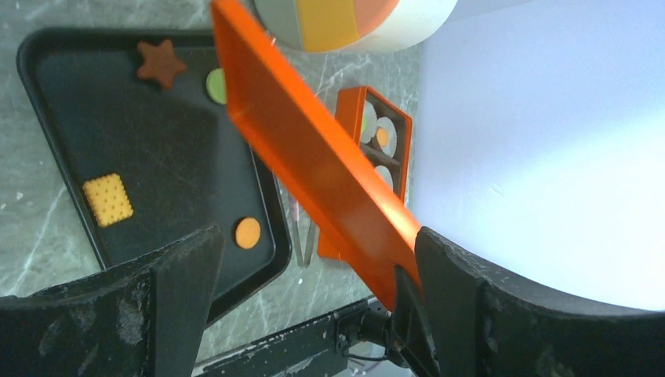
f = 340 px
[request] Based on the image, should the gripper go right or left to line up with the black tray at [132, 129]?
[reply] Left
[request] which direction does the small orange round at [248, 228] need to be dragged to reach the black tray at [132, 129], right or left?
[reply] Left
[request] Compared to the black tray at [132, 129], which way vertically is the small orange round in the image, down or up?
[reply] Down
